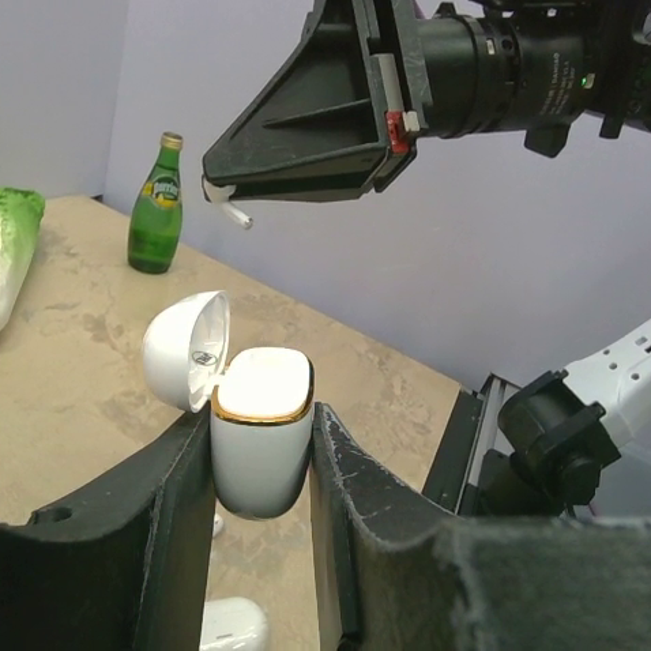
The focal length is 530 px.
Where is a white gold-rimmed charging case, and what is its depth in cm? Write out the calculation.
Position in the image: (259, 392)
Endpoints: (183, 300), (300, 488)
Span in pixels = sqrt((300 - 183)^2 + (488 - 300)^2) = 221 px
Real span: about 4.9 cm
Depth = focal length * real span / span in pixels = 530 * 4.9 / 221 = 11.8 cm
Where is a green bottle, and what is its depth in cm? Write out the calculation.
Position in the image: (155, 221)
Endpoints: (146, 273), (174, 134)
Span in pixels = sqrt((174 - 146)^2 + (273 - 134)^2) = 142 px
Real span: about 18.9 cm
Depth = focal length * real span / span in pixels = 530 * 18.9 / 142 = 70.5 cm
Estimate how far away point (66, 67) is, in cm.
77.1
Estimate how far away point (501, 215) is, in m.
0.689
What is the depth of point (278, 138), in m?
0.238
